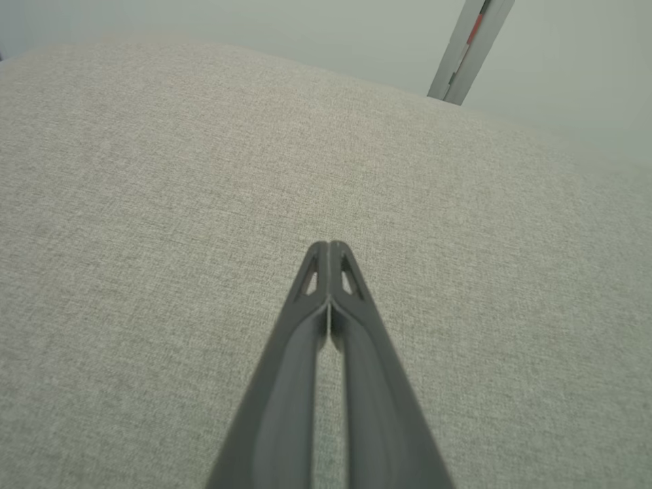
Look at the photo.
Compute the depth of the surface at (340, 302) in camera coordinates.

Depth: 76 millimetres.

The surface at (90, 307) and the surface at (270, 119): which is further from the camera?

My answer is the surface at (270, 119).

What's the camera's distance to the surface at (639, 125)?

It's about 645 millimetres away.

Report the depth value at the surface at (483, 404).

Looks like 152 millimetres.

